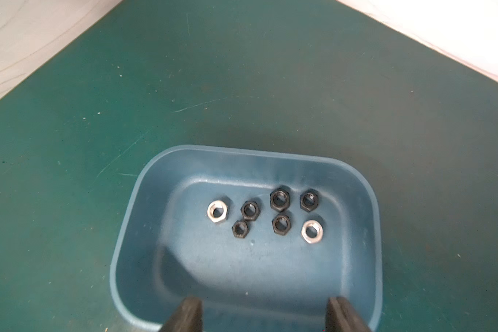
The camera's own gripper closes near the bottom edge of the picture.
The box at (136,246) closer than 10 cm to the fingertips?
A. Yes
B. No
B
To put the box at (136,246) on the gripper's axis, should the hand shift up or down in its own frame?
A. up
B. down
B
